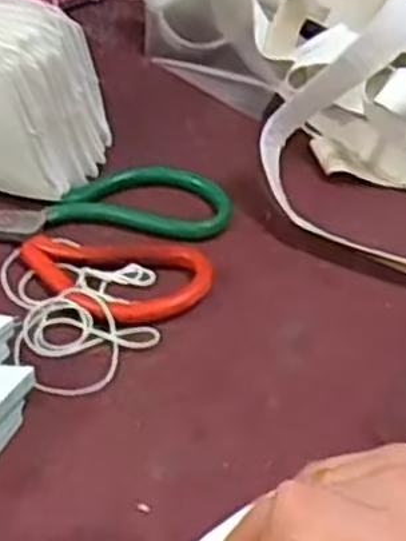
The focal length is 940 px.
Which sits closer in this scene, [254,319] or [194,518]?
[194,518]

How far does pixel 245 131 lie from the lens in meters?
0.58

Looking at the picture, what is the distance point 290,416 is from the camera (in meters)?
0.44

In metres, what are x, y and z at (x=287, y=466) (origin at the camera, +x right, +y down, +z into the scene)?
(0.038, 0.088, 0.417)

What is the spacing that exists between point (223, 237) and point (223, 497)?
0.560 feet

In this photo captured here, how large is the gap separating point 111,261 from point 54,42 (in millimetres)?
123

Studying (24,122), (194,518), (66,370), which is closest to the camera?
(194,518)

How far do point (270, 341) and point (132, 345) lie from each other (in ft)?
0.22

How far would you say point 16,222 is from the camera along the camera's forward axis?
52.9 cm

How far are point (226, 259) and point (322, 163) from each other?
0.09 meters

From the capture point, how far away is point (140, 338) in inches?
18.58

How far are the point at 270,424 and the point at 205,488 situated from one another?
48mm

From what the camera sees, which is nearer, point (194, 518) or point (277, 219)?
point (194, 518)

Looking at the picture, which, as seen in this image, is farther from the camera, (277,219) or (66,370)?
(277,219)

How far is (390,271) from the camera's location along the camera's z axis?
1.633 feet

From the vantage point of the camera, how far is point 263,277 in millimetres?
504

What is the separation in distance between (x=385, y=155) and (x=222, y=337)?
160 mm

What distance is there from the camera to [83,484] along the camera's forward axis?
41.0cm

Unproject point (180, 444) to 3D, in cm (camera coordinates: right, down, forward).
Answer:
(-1.0, 7.8, 42.2)

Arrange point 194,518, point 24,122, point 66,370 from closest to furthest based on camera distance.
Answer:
1. point 194,518
2. point 66,370
3. point 24,122

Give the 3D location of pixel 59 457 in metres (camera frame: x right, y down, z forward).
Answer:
(-0.064, 0.084, 0.421)

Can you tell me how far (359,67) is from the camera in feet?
1.67

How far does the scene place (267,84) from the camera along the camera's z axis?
0.62 metres
